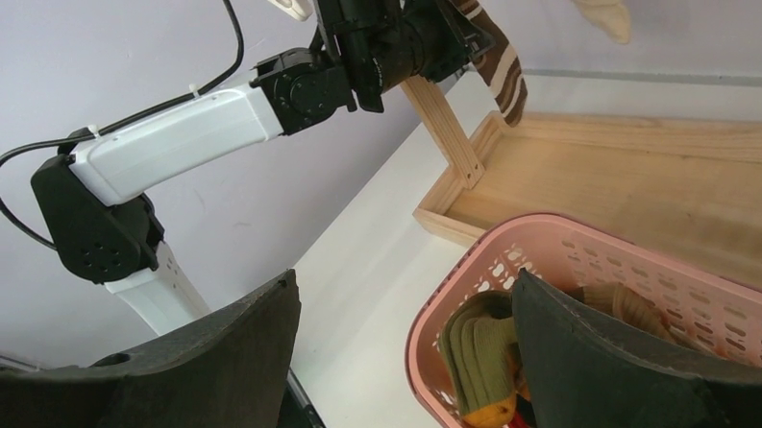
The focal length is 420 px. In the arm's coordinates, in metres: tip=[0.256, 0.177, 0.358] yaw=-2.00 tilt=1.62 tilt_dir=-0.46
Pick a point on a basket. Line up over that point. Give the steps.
Basket: pixel (753, 328)
Where the gripper would land: below the picture
Error right in the picture: about 0.126 m
Error up in the picture: about 0.047 m
Picture right, in the arm's axes = (cos(yaw), sin(yaw)) = (cos(-2.00), sin(-2.00)) = (-0.416, -0.909)
Picture up, in the arm's axes = (-sin(yaw), cos(yaw)) = (0.909, -0.416)
Move = error right * picture right + error up * picture up = 0.126 * (-0.416, -0.909) + 0.047 * (0.909, -0.416) = (-0.010, -0.134) m
New position = tip + move = (0.256, 0.177) + (-0.010, -0.134) = (0.246, 0.043) m
Length of the move = sqrt((-0.010)^2 + (-0.134)^2) = 0.134 m
Lined up already (within 0.02 m)? 0.134 >= 0.02, so no
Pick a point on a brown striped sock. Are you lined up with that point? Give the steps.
Brown striped sock: pixel (496, 64)
Where the gripper would land: below the picture
Error right in the picture: about 0.026 m
Error up in the picture: about 0.414 m
Picture right, in the arm's axes = (cos(yaw), sin(yaw)) = (cos(-2.00), sin(-2.00)) = (-0.416, -0.909)
Picture up, in the arm's axes = (-sin(yaw), cos(yaw)) = (0.909, -0.416)
Move = error right * picture right + error up * picture up = 0.026 * (-0.416, -0.909) + 0.414 * (0.909, -0.416) = (0.366, -0.196) m
New position = tip + move = (0.256, 0.177) + (0.366, -0.196) = (0.622, -0.019) m
Length of the move = sqrt(0.366^2 + (-0.196)^2) = 0.415 m
Lined up (within 0.02 m)? 0.415 >= 0.02, so no
